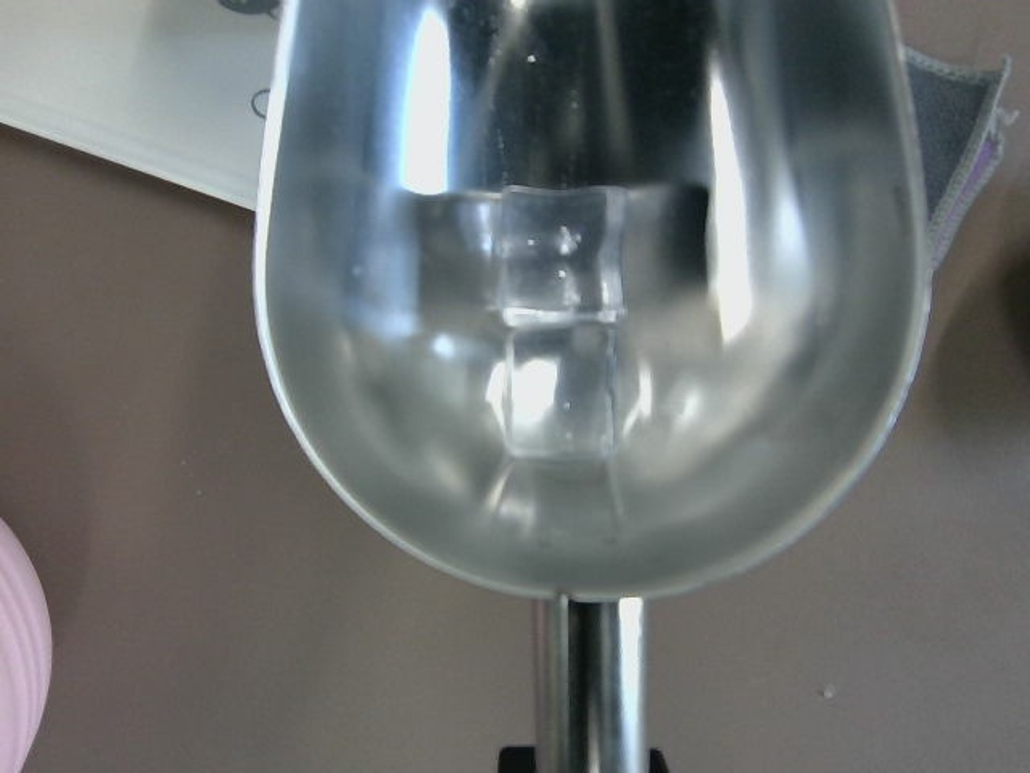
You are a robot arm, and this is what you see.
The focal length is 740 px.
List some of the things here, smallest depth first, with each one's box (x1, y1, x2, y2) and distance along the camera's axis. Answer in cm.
pink bowl: [0, 520, 52, 773], 27.9 cm
white board: [0, 0, 277, 208], 30.3 cm
gray cloth: [906, 50, 1009, 267], 30.6 cm

